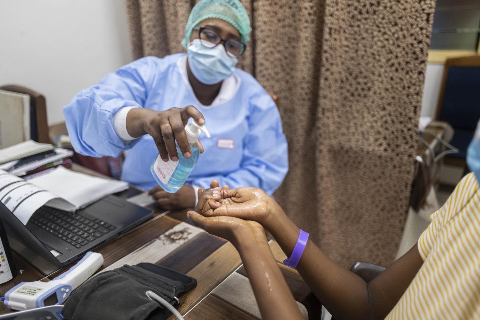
Relative to the camera, the laptop keyboard near (71,226) is deeper than the purple wristband near (297,250) by 0.158 m.
By my estimate, the hand sanitizer bottle near (181,166) is 0.641 m from the camera.
Relative to the camera, the surface at (253,265) sits at a depth of 0.505 m.
Between the infrared thermometer near (53,287) and the blue surgical face mask near (209,62), the one more in the foreground is the infrared thermometer.
